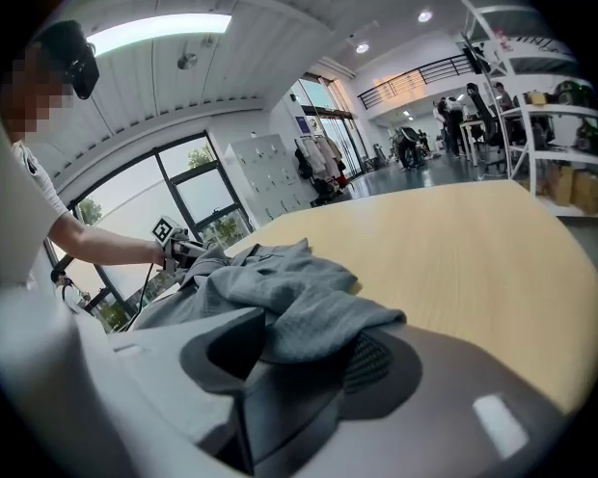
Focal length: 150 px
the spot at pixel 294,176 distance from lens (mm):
2369
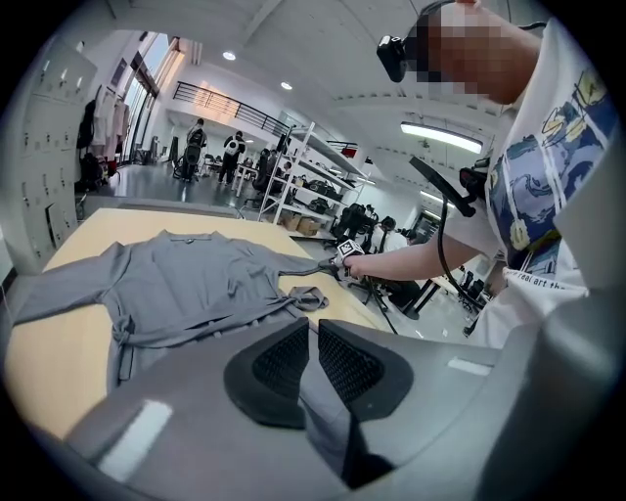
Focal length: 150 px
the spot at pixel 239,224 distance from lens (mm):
752
